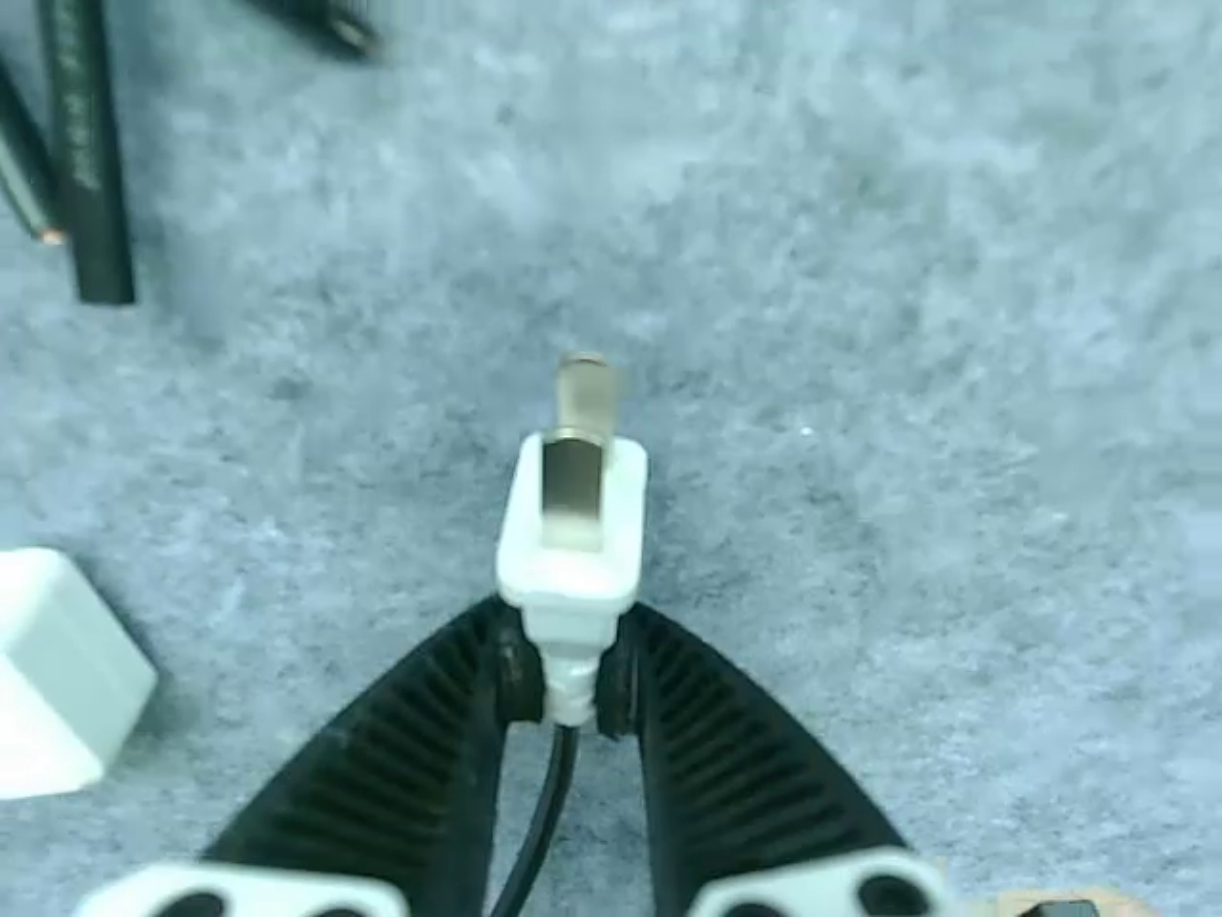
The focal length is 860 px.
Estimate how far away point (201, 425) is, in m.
0.10
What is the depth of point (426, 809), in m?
0.09
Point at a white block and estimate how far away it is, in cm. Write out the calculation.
Position in the image: (58, 669)
Endpoints: (79, 568), (79, 789)
Size in the image = 789 - 568 = 221 px
Physical size ≈ 2.9 cm
Distance from the camera = focal length · physical size / size in the image = 860 · 2.9 / 221 = 11.3 cm
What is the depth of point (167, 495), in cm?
11.0
